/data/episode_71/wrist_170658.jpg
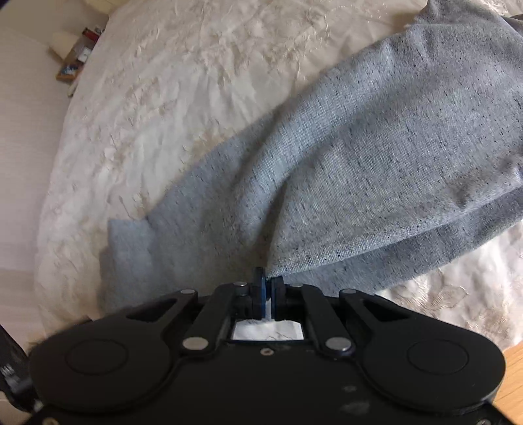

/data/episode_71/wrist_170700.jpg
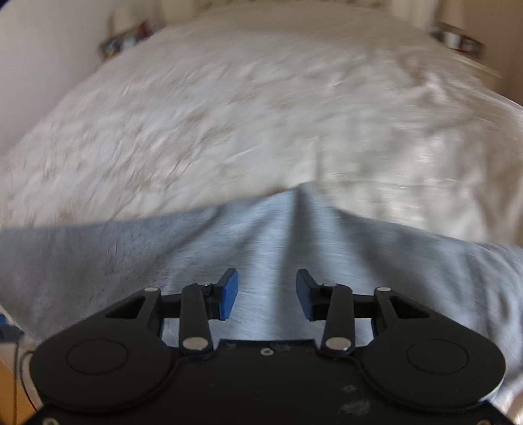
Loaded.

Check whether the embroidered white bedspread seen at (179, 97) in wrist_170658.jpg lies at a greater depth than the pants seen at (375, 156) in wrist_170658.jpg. yes
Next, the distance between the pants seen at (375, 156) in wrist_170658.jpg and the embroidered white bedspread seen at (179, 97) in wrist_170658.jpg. 26.5 cm
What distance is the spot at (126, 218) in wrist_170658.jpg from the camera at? 28.9 cm
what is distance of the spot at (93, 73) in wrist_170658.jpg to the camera 55.8 cm
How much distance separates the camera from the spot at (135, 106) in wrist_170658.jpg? 33.2 cm
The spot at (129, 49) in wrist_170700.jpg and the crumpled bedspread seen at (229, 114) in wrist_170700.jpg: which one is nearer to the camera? the crumpled bedspread seen at (229, 114) in wrist_170700.jpg
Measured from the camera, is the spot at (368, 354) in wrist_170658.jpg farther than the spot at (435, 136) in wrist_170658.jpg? no
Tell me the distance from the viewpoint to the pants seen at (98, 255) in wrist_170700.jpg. 23.2 cm
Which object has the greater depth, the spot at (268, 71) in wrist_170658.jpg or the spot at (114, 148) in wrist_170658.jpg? the spot at (114, 148) in wrist_170658.jpg
